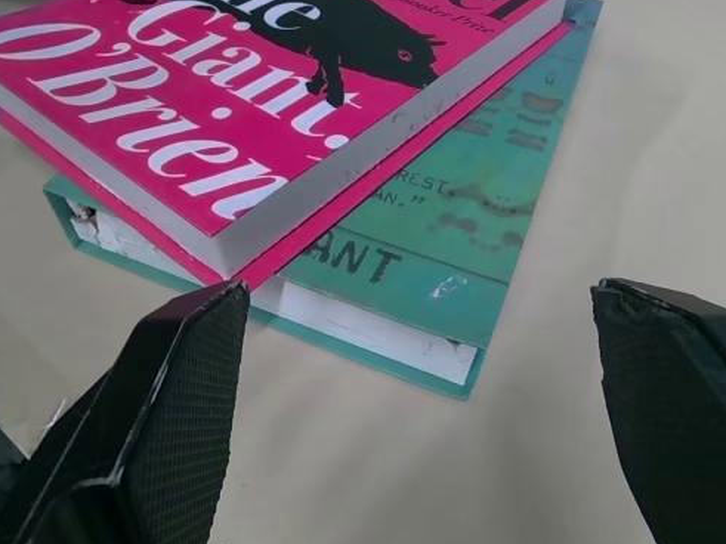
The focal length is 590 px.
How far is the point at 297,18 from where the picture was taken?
0.770 feet

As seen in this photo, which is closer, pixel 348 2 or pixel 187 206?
pixel 187 206

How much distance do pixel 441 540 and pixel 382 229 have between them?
95 millimetres

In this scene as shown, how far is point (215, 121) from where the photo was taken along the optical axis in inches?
7.51

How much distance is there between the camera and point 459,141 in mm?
229

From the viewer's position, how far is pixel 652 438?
0.259 feet

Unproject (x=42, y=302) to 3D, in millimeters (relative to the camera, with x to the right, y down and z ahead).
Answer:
(-118, 11, 214)

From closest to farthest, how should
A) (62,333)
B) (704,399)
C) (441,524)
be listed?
(704,399) < (441,524) < (62,333)

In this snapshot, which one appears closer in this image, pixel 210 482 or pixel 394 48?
pixel 210 482

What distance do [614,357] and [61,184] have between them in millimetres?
189

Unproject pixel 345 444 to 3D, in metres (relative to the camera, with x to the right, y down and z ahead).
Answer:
(-0.005, 0.052, 0.180)

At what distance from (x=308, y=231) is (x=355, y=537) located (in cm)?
9.1

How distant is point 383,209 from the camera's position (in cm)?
20.1

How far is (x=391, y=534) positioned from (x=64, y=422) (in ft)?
0.391

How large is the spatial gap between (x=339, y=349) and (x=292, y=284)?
0.096 ft

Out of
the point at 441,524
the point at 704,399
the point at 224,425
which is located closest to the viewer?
the point at 704,399

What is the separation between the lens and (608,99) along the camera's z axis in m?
0.296

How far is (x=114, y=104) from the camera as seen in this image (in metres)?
0.195

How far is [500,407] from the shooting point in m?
0.187

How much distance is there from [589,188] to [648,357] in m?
0.189

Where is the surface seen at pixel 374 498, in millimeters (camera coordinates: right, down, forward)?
(3, 65, 169)

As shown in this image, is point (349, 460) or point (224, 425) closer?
point (224, 425)

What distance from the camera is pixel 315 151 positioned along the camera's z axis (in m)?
0.183
